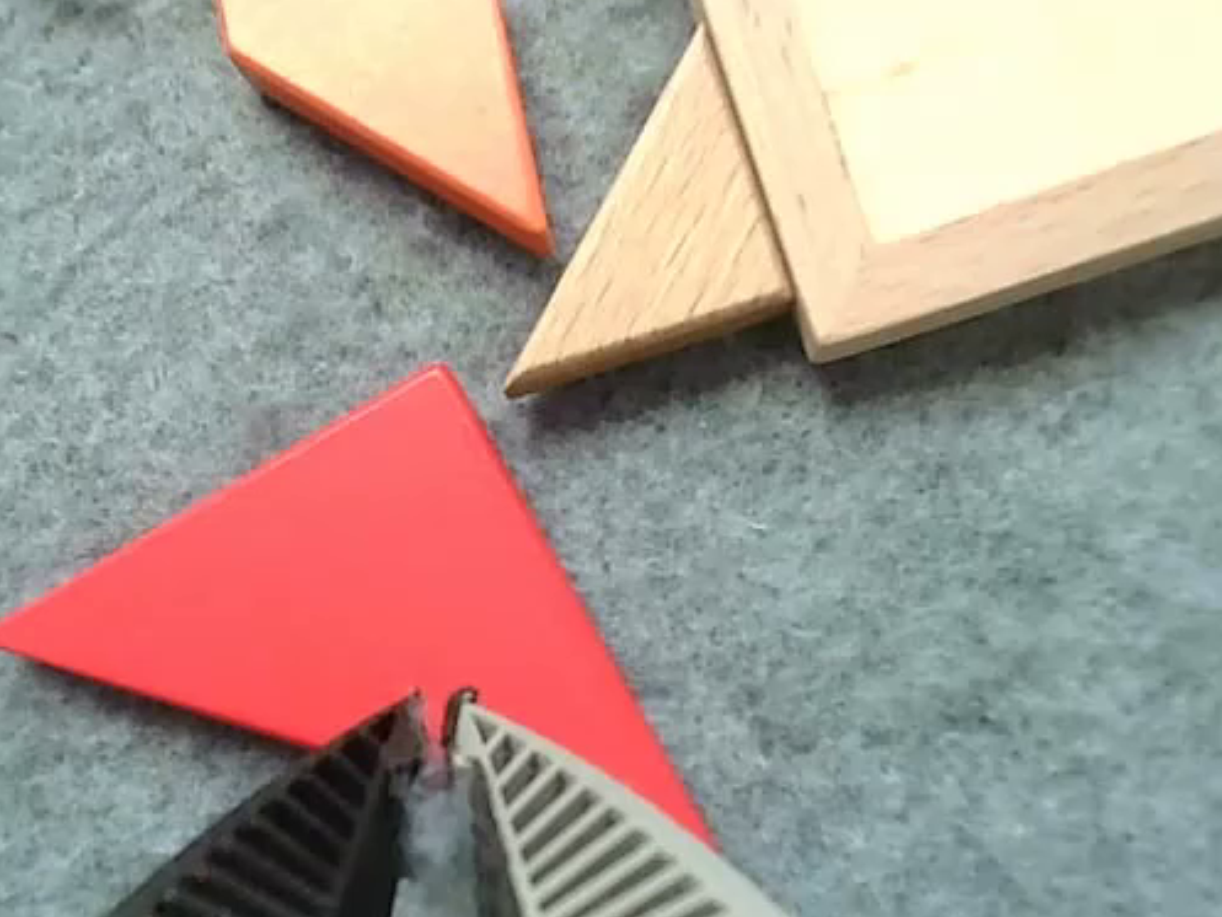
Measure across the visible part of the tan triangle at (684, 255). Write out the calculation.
True size ≈ 2.4 cm
Endpoints: (601, 210), (782, 308)
Size in pixels = √((782 - 601)² + (308 - 210)²) = 206 px
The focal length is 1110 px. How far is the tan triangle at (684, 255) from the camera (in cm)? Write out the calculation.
Depth = focal length · true size / size in pixels = 1110 · 2.4 / 206 = 12.9 cm
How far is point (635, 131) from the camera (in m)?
0.14
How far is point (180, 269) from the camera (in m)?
0.15
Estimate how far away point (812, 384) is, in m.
0.13
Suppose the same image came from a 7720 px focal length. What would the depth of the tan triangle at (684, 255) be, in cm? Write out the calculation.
Depth = focal length · true size / size in pixels = 7720 · 2.4 / 206 = 89.9 cm
